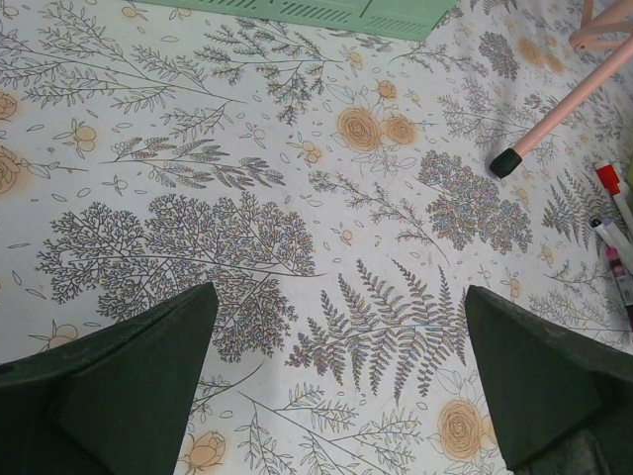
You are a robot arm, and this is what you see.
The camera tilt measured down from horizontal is 61°.
